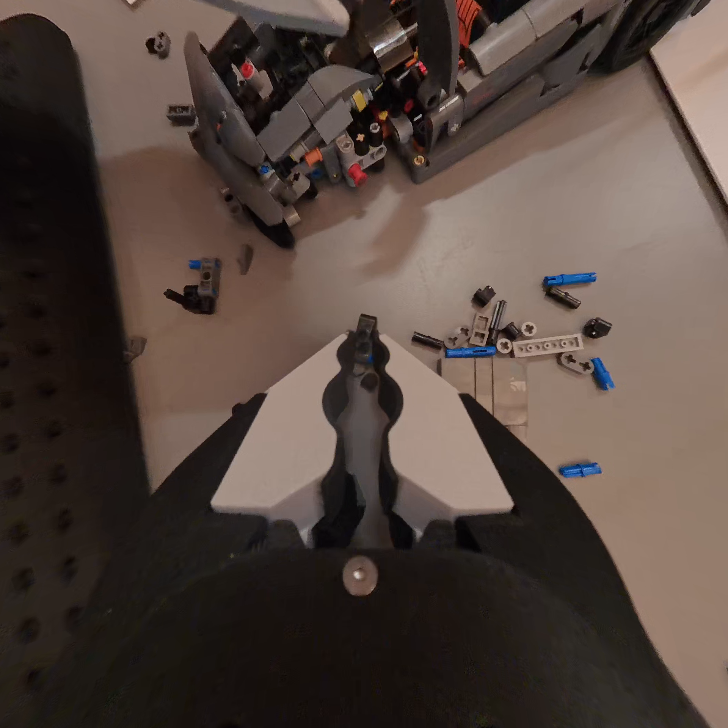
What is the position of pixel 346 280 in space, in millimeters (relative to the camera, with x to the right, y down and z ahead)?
(-10, -46, 170)

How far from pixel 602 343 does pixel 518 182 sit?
97 millimetres

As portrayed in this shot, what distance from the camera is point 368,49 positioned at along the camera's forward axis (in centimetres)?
13.6

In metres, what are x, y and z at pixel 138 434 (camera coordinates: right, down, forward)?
(-0.122, 0.038, 0.166)

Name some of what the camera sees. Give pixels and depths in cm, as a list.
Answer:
- grey lego car model (354, 98): 13.3 cm

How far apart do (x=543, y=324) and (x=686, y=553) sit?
0.119 metres

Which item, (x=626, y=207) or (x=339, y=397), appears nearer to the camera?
(x=339, y=397)

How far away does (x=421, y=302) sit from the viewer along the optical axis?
0.538 feet

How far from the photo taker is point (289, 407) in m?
0.088

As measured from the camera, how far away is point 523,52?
128 mm

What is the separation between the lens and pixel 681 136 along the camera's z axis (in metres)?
0.161

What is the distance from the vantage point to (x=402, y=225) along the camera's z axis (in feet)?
0.560

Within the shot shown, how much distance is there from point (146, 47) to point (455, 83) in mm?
215

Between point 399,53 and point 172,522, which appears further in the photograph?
point 399,53

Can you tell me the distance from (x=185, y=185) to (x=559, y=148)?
21.7cm

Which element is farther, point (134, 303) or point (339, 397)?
point (134, 303)

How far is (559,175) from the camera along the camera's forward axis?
16.5cm

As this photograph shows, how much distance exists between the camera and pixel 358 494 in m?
0.153
